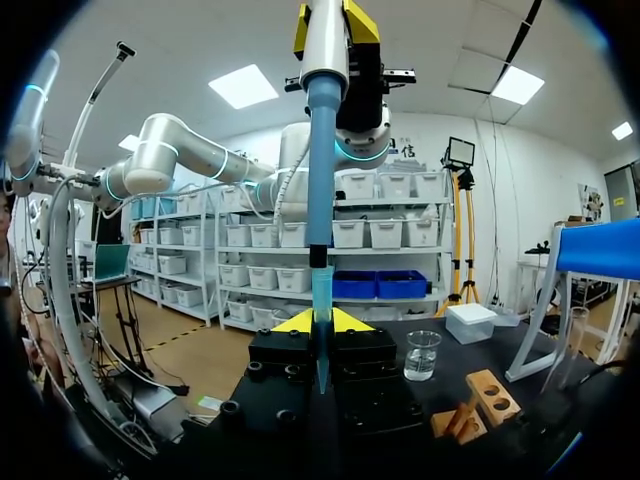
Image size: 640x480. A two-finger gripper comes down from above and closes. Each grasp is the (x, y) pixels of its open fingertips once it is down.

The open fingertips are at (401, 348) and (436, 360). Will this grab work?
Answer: Yes

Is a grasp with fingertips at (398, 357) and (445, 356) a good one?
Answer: Yes

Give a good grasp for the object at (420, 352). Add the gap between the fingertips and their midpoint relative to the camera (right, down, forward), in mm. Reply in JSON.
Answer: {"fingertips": [[399, 350], [443, 352]], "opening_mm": 86, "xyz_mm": [178, 216, 311]}

